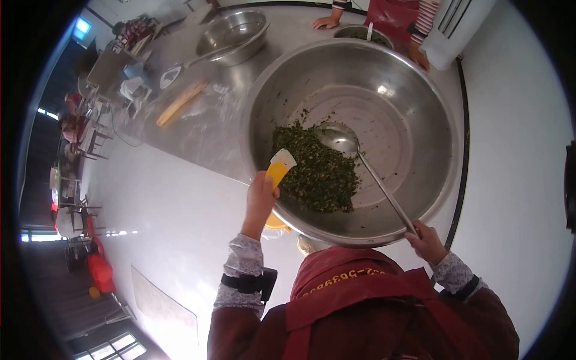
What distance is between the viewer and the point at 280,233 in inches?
37.35

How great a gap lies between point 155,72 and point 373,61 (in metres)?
1.44

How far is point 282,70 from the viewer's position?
0.49 m

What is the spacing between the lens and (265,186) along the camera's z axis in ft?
1.17

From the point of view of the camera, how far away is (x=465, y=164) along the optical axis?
89.1cm

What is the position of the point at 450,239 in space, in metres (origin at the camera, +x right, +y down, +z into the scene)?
(1.014, 0.351, 0.887)

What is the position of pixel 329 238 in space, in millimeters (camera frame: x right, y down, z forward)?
(73, 123, 429)

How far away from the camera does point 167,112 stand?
0.69 m

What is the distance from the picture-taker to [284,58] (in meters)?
0.47

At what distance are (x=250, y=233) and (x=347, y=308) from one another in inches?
8.14

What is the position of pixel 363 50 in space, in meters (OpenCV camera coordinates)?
(0.220, -0.467, 0.474)

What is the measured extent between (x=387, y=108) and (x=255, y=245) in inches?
25.67

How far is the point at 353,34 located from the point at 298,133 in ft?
1.89

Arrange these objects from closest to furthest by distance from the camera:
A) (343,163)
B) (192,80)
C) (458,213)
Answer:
(343,163) → (192,80) → (458,213)

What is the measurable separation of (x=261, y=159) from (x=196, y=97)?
1.897 ft

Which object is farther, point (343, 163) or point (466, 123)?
point (466, 123)

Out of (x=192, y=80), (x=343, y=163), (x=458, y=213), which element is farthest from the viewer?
(x=458, y=213)

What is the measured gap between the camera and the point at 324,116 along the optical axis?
0.64 m

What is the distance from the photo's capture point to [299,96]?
62.6cm

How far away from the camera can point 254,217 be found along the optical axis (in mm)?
320

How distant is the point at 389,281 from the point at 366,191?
39.3 centimetres
